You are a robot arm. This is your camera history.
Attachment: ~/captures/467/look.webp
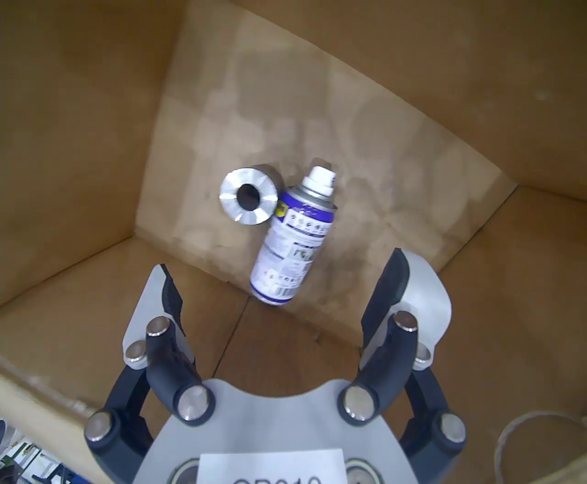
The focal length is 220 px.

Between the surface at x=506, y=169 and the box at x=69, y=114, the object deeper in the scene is the surface at x=506, y=169.
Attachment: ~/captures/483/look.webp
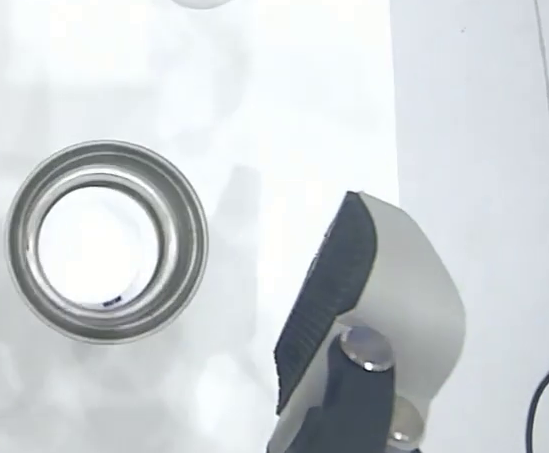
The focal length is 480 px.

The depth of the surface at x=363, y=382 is 8.4 cm.
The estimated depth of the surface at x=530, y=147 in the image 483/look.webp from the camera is 95.0 cm.
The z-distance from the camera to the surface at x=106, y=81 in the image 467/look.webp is 13.8 cm.
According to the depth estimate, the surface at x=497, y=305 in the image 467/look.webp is 14.3 cm from the camera.
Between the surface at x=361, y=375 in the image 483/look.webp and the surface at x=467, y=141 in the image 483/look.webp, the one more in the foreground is the surface at x=361, y=375 in the image 483/look.webp.
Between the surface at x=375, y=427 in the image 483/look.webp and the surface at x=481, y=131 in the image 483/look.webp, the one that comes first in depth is the surface at x=375, y=427 in the image 483/look.webp.
